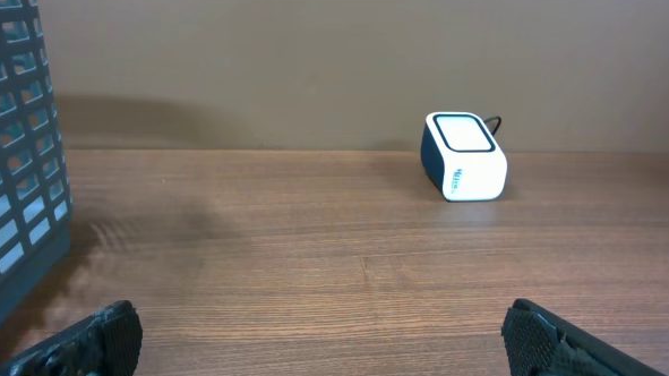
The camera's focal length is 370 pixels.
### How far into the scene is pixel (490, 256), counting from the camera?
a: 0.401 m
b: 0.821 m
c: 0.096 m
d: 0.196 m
a

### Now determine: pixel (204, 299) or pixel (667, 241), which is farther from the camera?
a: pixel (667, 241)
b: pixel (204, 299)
a

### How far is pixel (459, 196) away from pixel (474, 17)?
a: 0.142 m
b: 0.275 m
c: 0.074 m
b

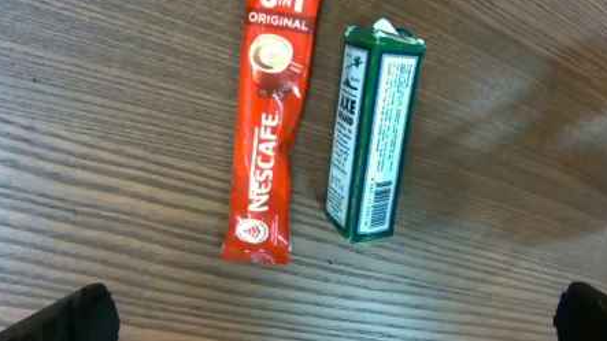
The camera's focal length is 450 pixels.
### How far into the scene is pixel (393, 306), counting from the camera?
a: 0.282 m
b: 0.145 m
a

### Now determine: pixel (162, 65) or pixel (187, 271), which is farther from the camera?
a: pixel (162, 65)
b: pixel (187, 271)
b

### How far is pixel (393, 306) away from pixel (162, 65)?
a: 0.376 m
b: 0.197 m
b

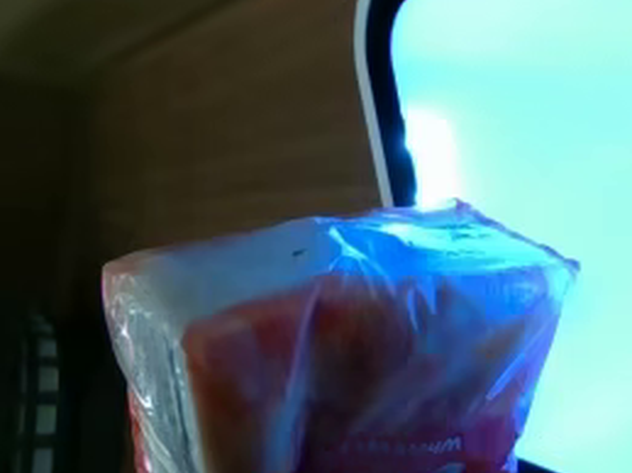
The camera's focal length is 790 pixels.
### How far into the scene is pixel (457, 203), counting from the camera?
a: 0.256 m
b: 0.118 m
b

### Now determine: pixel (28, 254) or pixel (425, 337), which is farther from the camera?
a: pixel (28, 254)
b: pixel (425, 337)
a

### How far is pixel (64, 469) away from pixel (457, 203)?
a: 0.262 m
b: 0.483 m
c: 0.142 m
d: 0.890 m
b

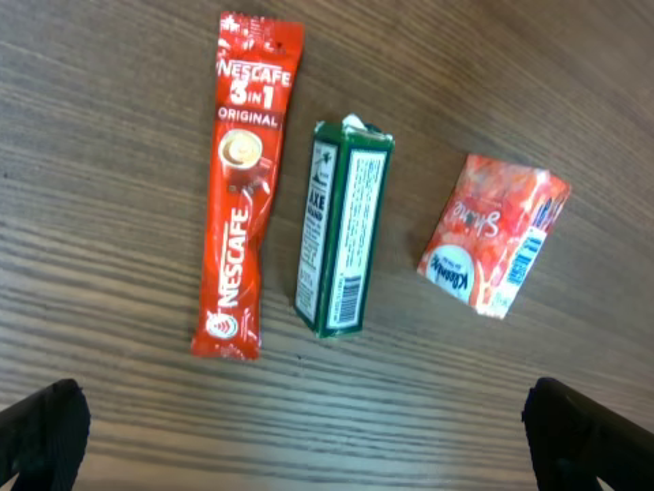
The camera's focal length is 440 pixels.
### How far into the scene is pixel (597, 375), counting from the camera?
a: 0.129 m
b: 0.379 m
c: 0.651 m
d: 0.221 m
b

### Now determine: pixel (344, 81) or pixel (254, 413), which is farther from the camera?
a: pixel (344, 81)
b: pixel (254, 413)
b

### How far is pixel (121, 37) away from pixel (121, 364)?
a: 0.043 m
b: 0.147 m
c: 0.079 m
b

